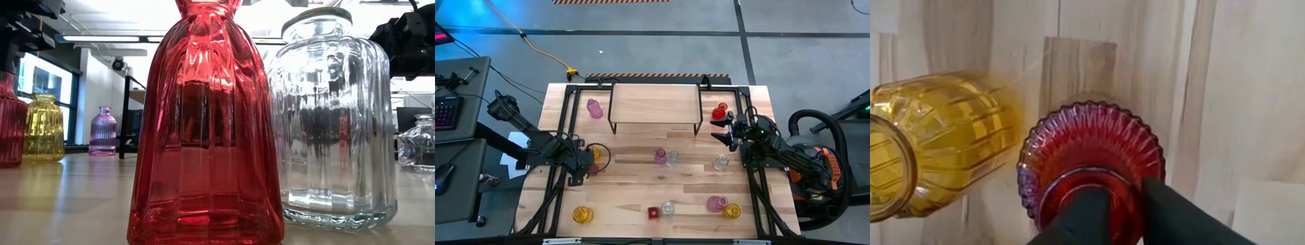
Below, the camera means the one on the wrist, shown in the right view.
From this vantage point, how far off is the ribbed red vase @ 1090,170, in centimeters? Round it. 10 cm
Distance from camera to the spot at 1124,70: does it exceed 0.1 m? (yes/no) yes
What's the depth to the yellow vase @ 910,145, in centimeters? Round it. 12 cm
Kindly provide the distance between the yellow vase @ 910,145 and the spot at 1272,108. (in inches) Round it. 8 in
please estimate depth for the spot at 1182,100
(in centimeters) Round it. 22 cm
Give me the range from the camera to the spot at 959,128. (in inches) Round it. 6 in
